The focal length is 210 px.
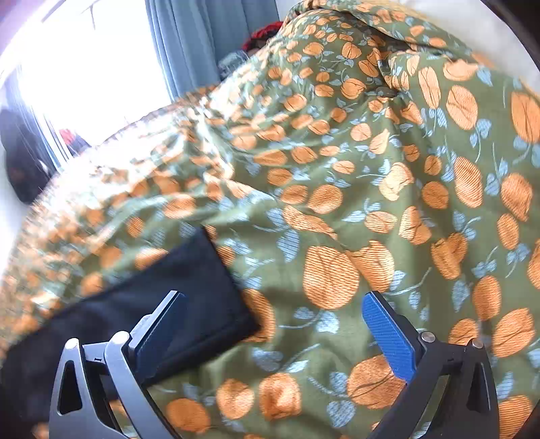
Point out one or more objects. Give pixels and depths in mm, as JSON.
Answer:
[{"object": "bedspread", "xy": [371, 189], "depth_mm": 193}]

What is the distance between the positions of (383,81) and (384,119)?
121 mm

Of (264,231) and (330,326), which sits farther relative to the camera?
(264,231)

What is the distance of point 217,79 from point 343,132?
1.612 metres

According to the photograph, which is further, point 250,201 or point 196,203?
point 196,203

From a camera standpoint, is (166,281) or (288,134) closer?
(166,281)

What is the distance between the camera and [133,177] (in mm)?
360

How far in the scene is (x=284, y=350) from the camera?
0.115m

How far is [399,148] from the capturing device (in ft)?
0.620

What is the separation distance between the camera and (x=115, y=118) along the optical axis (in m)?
1.529

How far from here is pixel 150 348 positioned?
6.4 cm

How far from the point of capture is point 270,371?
10.8 cm

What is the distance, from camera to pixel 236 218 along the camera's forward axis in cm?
19.0

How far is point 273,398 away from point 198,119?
2.023 feet

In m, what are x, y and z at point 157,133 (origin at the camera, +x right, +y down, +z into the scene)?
(-0.369, -0.315, 0.546)

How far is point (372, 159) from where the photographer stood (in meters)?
0.220

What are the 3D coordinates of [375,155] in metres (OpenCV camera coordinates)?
(0.127, -0.093, 0.222)

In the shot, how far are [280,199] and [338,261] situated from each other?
3.92 inches
